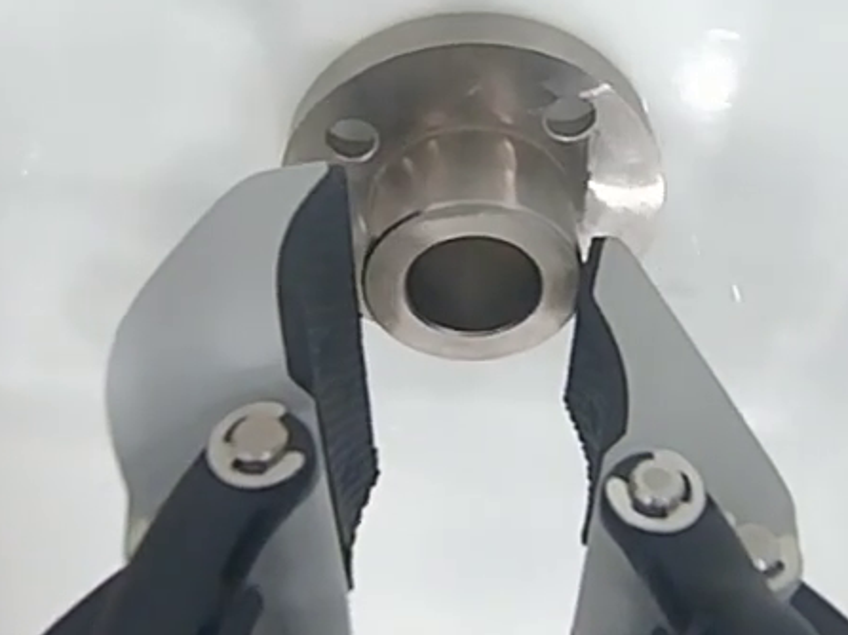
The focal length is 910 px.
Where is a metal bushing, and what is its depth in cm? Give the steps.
Position in the image: (489, 147)
Opposite edges: (359, 241), (634, 93)
Size in pixels = √((634 − 359)² + (241 − 93)²) = 312 px
Physical size ≈ 4.2 cm
Depth = focal length × physical size / size in pixels = 910 × 4.2 / 312 = 12.2 cm
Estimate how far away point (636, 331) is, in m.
0.110
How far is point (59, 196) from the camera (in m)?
0.140
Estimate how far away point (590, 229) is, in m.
0.136
